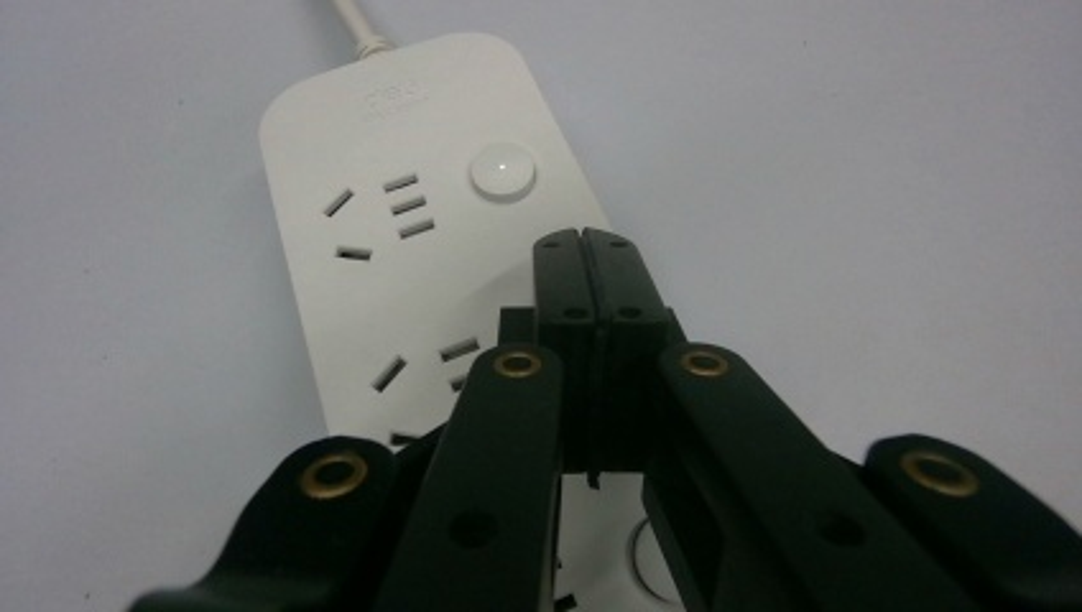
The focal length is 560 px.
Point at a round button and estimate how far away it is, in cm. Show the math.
Position in the image: (501, 174)
Edge pixels: (470, 172), (534, 172)
Apparent size = 534 - 470 = 64 px
True size ≈ 1.5 cm
Distance = focal length · true size / apparent size = 560 · 1.5 / 64 = 13.1 cm
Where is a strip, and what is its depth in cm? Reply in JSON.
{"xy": [371, 279], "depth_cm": 11.7}
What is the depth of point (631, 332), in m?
0.081
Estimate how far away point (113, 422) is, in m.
0.137
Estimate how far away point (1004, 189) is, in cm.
15.5
